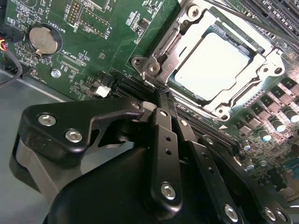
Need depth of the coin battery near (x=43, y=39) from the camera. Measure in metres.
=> The coin battery near (x=43, y=39) sits about 0.132 metres away.
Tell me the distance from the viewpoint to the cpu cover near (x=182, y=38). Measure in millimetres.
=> Depth: 125 millimetres.
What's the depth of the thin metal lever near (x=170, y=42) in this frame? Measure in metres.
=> The camera is 0.128 metres from the thin metal lever near (x=170, y=42).
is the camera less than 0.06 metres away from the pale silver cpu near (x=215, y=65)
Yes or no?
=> No.
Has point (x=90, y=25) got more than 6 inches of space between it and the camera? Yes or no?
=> No.
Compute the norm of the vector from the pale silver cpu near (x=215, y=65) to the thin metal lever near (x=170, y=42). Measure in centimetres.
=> Close to 3.7 centimetres.
